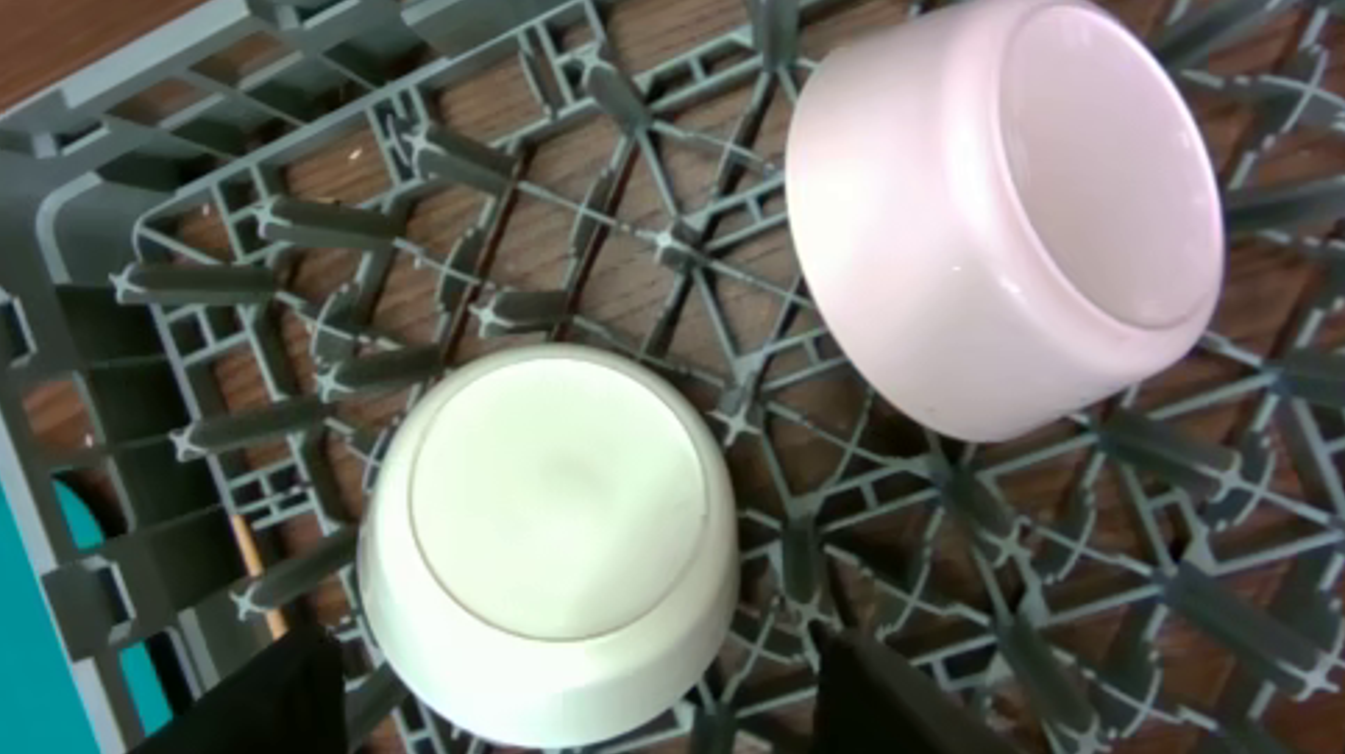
Measure the width of the white bowl at x=544, y=560 from the image.
0.101 metres

Could you tell me whether the white cup at x=1003, y=179 would fit into a gap 0.2 metres wide?
yes

Who is nearer to the camera, the white cup at x=1003, y=179 or the grey dish rack at x=508, y=168?
the white cup

If you measured straight from the grey dish rack at x=508, y=168 to the white cup at x=1003, y=179 with a ruler, what would you get?
0.173 metres

Estimate the distance from the camera to the white bowl at x=544, y=560.
0.235 metres

